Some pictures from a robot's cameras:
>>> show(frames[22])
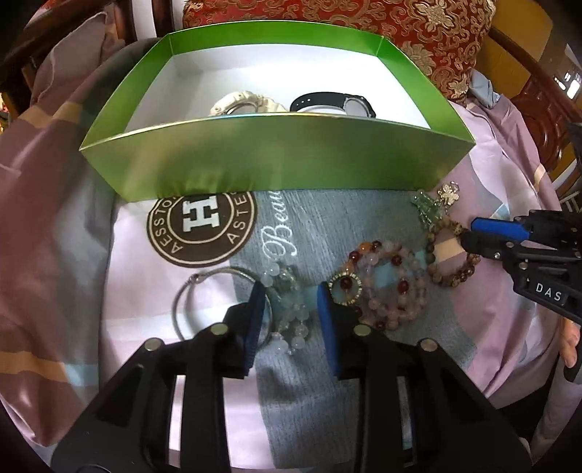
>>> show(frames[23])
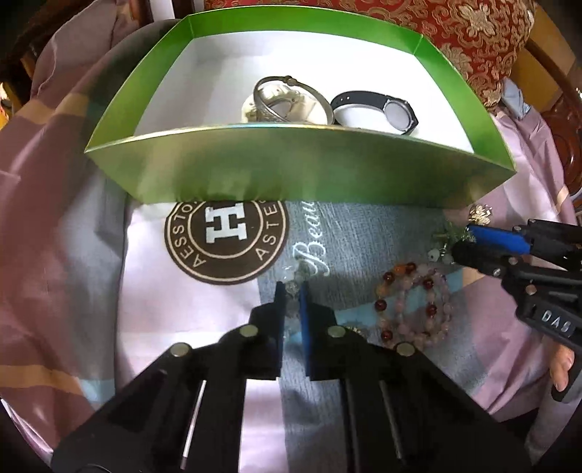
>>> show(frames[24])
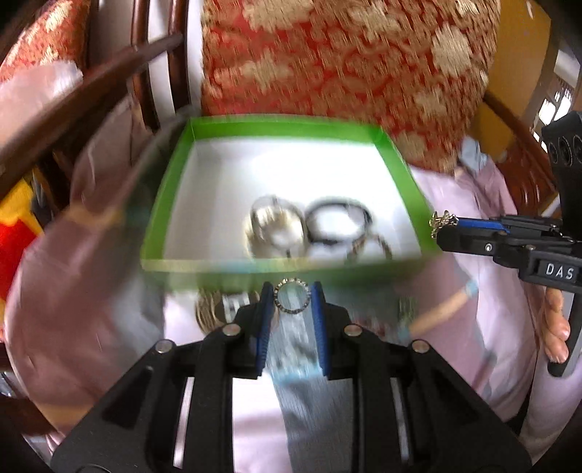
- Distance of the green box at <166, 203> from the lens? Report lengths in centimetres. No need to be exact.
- 19 cm.
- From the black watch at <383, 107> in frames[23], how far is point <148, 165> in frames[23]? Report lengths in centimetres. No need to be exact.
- 19 cm.
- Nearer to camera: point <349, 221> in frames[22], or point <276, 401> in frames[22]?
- Point <276, 401> in frames[22].
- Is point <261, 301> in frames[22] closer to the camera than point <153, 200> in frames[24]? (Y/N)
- Y.
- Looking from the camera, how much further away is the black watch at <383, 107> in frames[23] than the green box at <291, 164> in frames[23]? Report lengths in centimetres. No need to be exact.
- 6 cm.
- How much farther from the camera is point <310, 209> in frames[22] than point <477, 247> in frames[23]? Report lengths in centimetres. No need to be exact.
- 5 cm.
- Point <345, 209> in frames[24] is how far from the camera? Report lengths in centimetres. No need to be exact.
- 28 cm.
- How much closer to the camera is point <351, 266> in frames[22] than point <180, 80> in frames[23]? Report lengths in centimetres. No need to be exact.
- 2 cm.
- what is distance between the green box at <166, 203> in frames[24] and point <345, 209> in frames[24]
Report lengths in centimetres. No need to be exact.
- 21 cm.
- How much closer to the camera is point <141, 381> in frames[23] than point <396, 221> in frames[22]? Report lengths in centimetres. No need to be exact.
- 12 cm.
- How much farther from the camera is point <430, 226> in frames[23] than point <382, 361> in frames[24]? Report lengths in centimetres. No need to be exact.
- 9 cm.
